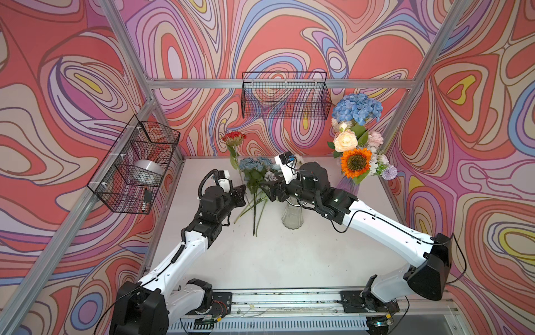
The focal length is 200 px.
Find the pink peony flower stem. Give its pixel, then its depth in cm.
(375, 139), 85.8 cm
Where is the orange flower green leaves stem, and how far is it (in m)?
(355, 164), 0.682 m
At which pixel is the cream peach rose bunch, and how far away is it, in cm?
(345, 140), 72.7 cm
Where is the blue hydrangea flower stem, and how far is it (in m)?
(358, 107), 0.754 m
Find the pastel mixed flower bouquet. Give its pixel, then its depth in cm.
(379, 165), 79.1 cm
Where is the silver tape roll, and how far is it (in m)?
(148, 172), 0.712 m
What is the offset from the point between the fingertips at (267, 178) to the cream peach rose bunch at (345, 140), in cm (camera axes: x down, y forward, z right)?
-13.8, 1.8, 27.9
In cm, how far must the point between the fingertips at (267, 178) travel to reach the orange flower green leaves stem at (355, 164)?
30.1
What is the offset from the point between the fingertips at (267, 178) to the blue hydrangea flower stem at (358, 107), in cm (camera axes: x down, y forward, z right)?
-26.2, 4.5, 33.6
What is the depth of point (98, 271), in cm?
65.8
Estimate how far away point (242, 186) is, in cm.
79.4
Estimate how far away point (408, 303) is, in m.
0.680
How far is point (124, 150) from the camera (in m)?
0.739
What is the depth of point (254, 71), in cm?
91.1
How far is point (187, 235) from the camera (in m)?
0.552
